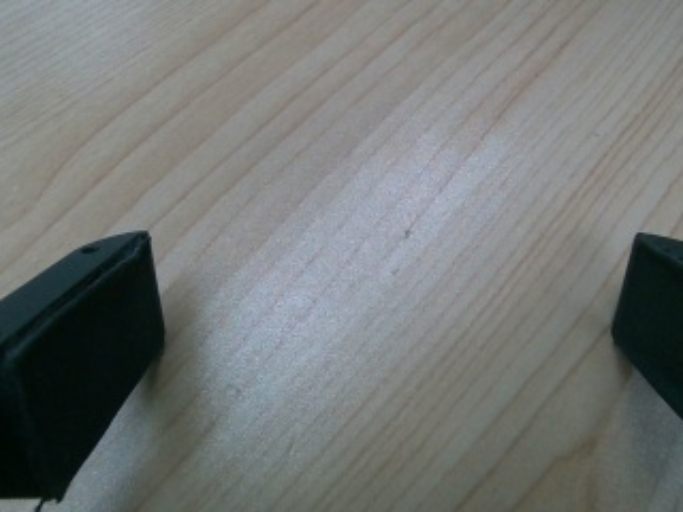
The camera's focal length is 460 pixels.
depth at pixel (487, 154) (cm)	11.5
farther of pixel (353, 105) and pixel (664, 451)	pixel (353, 105)
Euclidean pixel (487, 154)–pixel (353, 105) (cm)	3.7
pixel (406, 26) observed depth (cm)	13.1
pixel (404, 129) to pixel (664, 451) dist (cm)	9.1
